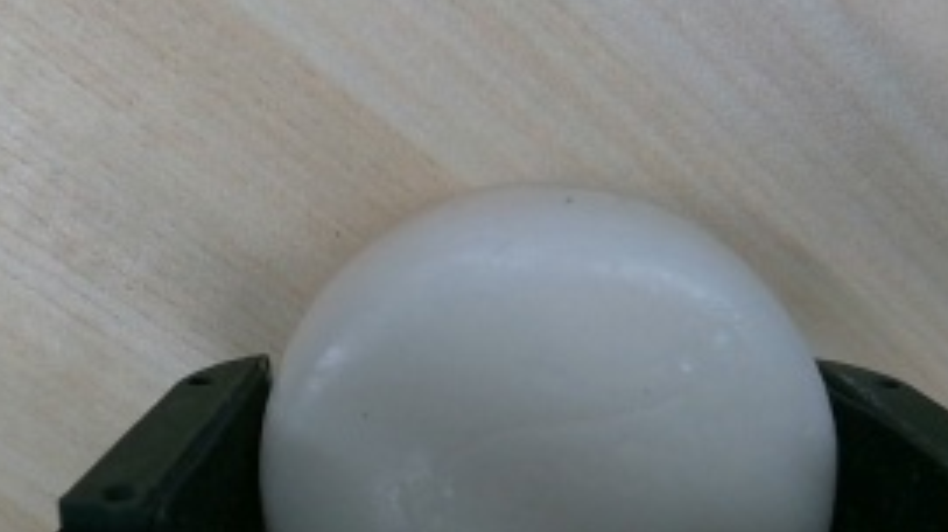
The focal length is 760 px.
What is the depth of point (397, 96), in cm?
10.4
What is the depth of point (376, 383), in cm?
7.0
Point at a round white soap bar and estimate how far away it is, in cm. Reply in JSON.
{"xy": [547, 435], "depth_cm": 6.8}
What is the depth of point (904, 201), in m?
0.109
